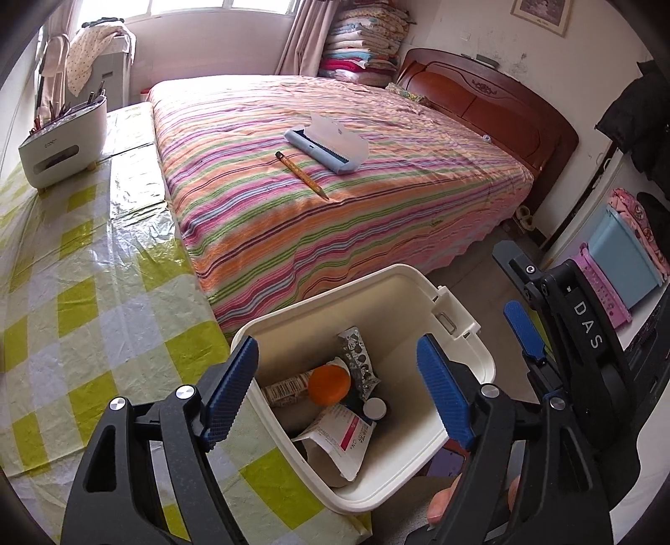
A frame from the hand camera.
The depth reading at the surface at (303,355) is 26.5 cm.
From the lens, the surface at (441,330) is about 27.5 cm away.
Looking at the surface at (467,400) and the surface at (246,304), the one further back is the surface at (246,304).
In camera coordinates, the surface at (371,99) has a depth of 112.7 cm.
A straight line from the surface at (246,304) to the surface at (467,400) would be 25.4 cm long.
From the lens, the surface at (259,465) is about 13.1 cm away.
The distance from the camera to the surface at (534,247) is 150.9 cm.
